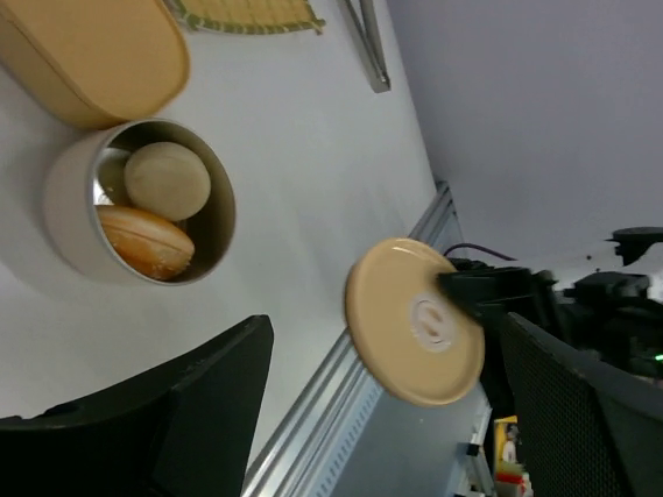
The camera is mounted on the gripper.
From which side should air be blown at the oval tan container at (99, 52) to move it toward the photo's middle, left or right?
Left.

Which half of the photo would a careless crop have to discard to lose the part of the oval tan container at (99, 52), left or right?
Left.

